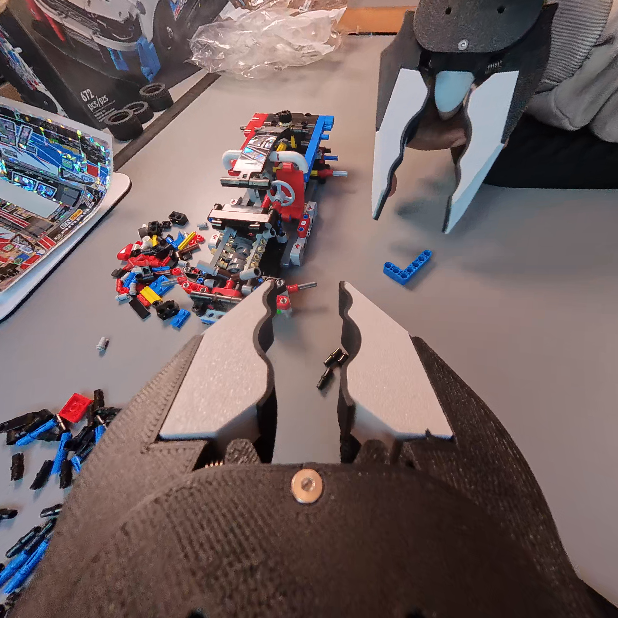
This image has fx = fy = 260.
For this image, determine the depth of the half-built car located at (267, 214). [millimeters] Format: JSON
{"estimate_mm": 199}

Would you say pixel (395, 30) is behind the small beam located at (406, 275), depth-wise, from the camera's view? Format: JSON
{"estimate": true}

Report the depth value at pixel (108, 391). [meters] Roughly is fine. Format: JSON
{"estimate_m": 0.19}

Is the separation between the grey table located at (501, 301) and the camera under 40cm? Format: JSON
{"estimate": true}

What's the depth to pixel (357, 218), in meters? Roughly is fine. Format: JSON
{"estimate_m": 0.26}

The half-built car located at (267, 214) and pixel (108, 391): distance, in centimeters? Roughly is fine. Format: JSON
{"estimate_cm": 18}

